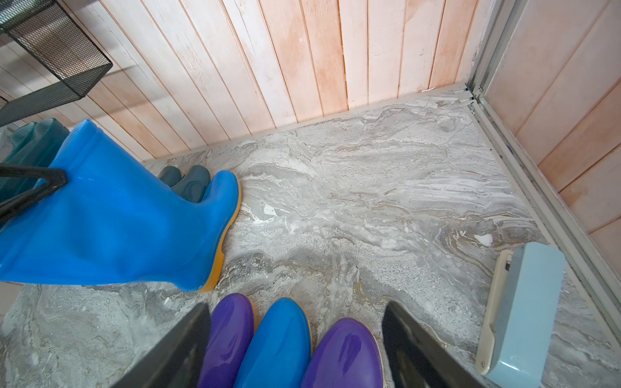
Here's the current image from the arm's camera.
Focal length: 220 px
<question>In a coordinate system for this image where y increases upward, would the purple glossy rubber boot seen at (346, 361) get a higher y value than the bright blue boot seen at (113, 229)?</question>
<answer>no</answer>
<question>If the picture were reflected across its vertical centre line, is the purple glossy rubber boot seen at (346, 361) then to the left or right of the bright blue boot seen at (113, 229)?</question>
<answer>left</answer>
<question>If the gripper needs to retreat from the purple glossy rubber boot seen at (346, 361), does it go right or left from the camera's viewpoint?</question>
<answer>left</answer>
